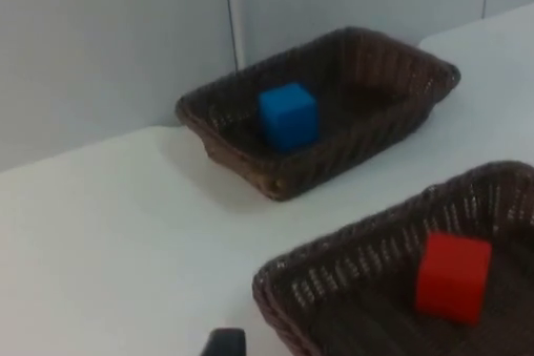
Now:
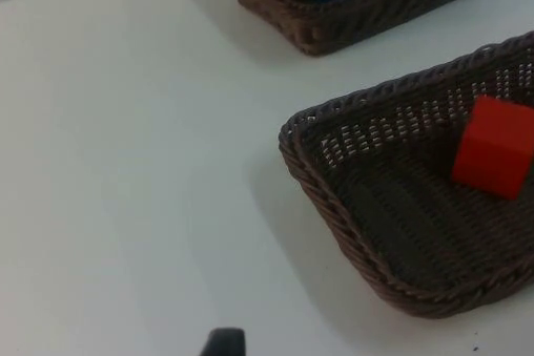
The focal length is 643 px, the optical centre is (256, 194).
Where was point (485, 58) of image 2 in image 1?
[431, 198]
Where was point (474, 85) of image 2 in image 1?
[425, 221]
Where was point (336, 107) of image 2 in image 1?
[303, 253]
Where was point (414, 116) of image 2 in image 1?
[375, 253]
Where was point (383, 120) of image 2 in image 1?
[347, 260]
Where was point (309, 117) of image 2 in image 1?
[279, 264]
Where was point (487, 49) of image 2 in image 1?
[432, 189]
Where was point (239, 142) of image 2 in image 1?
[217, 290]
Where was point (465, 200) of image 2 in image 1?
[430, 329]
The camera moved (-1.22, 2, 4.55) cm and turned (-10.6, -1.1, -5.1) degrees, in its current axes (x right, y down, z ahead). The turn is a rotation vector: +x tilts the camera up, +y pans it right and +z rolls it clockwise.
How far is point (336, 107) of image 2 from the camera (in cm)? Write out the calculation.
Same point in image 1: (303, 253)
Lens distortion: small
With the camera's turn undone = (303, 253) rotated by (10.6, 1.1, 5.1) degrees = (315, 138)
Shift in y = 138 - 107 = 31 px
Pixels from centre = 138 - 194 = -56 px
Depth = (focal length * move down - pixels from centre * move ahead) / shift = (643 * 2 - (-56) * 4.55) / 31 = (1286 - (-254.8)) / 31 = 1540.8 / 31 = 49.7 cm
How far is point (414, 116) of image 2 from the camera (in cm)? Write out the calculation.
Same point in image 1: (375, 253)
Lens distortion: small
With the camera's turn undone = (375, 253) rotated by (10.6, 1.1, 5.1) degrees = (387, 145)
Shift in y = 145 - 116 = 29 px
Pixels from centre = 145 - 194 = -49 px
Depth = (focal length * move down - pixels from centre * move ahead) / shift = (643 * 2 - (-49) * 4.55) / 29 = (1286 - (-222.95)) / 29 = 1508.95 / 29 = 52.0 cm
